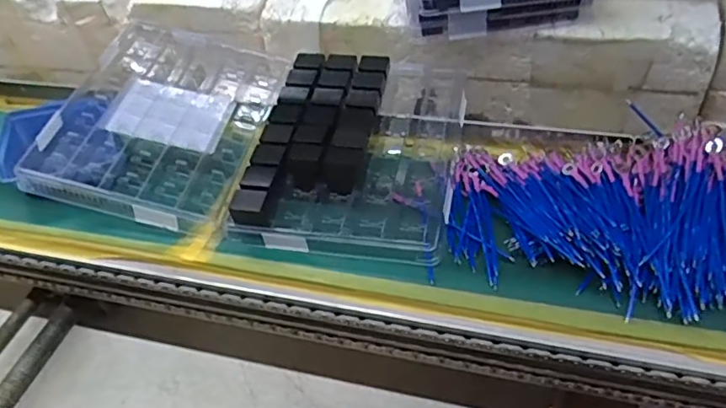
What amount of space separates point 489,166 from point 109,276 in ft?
1.088

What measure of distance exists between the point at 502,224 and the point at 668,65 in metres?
0.240

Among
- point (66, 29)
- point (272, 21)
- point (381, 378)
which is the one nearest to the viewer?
point (381, 378)

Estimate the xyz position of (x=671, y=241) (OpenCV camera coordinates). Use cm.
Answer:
(21.5, 2.6, 40.2)

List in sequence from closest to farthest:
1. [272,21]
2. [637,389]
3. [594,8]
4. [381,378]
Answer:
[637,389], [381,378], [594,8], [272,21]

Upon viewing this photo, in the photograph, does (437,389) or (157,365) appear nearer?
(437,389)

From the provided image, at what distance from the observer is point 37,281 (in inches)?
20.23

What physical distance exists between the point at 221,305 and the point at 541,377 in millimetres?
247

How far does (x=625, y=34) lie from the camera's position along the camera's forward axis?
0.525m

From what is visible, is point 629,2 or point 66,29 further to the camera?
point 66,29

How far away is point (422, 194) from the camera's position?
48.9 centimetres

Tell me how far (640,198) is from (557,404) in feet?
0.553

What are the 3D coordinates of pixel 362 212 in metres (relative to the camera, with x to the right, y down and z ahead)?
(0.000, 0.007, 0.471)

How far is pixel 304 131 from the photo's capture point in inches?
19.30

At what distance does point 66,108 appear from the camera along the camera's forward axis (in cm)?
52.2

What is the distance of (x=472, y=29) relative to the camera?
21.28 inches

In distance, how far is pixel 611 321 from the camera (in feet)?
1.240

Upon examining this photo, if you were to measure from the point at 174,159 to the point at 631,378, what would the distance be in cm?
39.2

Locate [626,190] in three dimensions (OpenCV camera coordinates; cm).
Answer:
(20.3, -1.0, 44.3)

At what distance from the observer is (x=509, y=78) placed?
0.592 metres

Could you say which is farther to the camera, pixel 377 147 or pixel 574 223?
pixel 377 147

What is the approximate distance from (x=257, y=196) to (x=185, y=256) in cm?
7.4

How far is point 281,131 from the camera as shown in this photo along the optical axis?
1.628 ft
